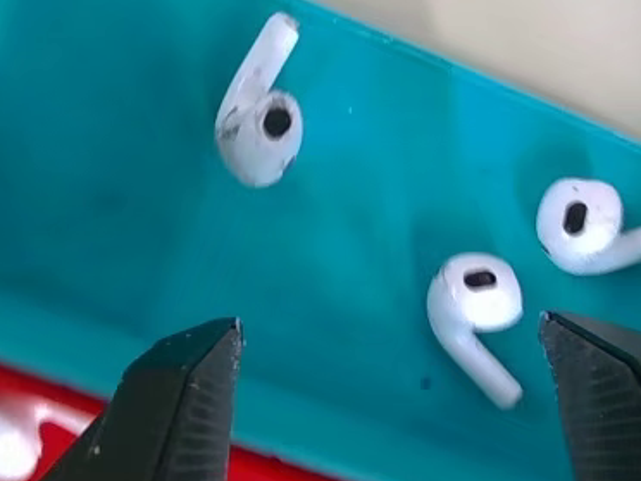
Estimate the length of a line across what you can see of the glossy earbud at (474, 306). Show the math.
True size ≈ 3.0 cm
Opposite edges: (474, 254), (474, 380)
Size in the image = 380 - 254 = 126 px
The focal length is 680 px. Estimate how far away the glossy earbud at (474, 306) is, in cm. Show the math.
Depth = focal length · true size / size in the image = 680 · 3.0 / 126 = 16.2 cm
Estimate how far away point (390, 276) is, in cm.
16.7
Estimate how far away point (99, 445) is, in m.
0.067
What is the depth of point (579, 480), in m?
0.095
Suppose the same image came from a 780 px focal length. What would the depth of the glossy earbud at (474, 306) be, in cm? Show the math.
Depth = focal length · true size / size in the image = 780 · 3.0 / 126 = 18.6 cm
